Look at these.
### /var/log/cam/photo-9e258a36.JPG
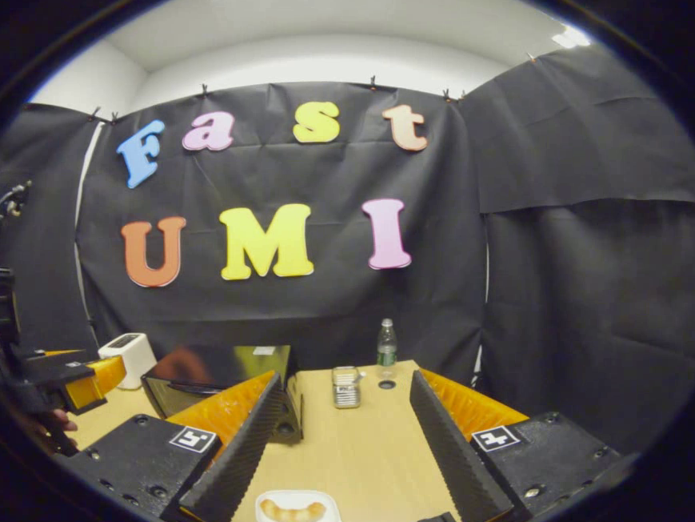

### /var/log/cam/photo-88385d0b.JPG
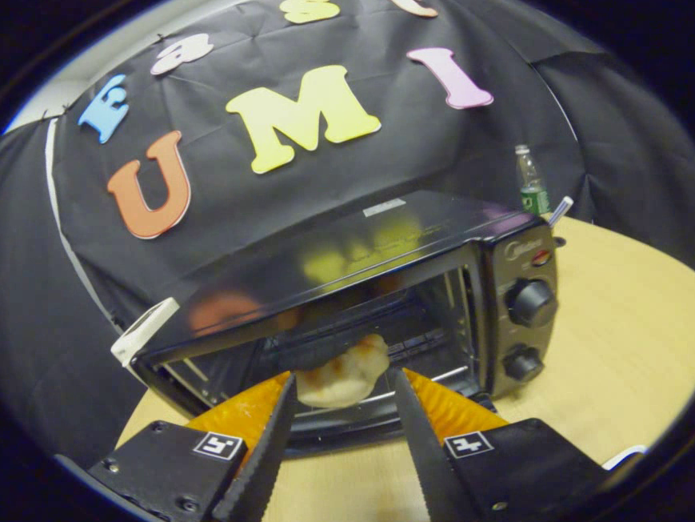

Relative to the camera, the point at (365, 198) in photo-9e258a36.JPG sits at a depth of 39 inches.
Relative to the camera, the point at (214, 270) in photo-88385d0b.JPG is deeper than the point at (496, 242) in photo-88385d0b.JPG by 19 inches.
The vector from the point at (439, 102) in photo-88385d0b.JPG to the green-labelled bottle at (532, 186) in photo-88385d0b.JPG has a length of 15 inches.
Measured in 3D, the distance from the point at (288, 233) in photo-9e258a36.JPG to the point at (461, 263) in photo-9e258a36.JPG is 28 inches.
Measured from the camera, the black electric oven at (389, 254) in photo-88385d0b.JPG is 7 inches away.
